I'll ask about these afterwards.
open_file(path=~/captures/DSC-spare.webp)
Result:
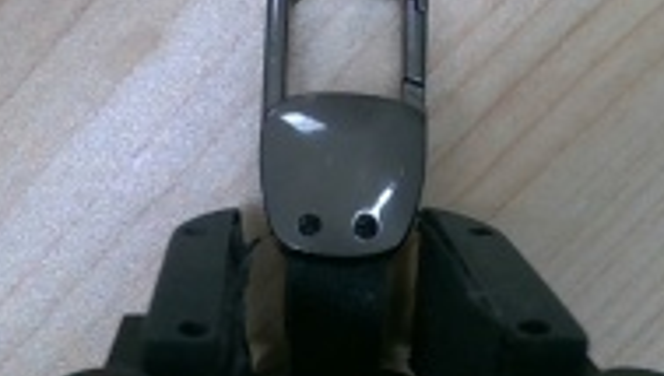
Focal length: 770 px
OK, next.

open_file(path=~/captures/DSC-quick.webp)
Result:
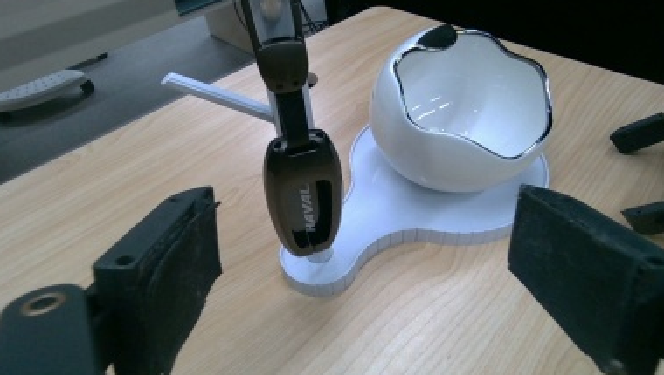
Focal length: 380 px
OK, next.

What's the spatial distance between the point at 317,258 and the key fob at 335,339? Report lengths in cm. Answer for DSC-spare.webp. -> 1.0 centimeters.
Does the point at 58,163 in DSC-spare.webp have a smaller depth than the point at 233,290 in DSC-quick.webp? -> Yes.
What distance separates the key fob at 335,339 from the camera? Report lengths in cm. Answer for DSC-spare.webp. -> 8.7 centimeters.
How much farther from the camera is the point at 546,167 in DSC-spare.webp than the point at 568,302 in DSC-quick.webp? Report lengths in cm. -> 3.3 centimeters.
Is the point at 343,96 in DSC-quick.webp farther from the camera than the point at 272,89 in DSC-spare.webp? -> Yes.
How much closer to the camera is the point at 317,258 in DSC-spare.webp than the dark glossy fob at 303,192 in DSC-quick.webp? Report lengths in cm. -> 11.1 centimeters.
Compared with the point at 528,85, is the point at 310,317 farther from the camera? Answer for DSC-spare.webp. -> No.
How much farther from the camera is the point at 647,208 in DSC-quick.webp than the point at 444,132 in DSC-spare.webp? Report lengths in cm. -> 15.9 centimeters.
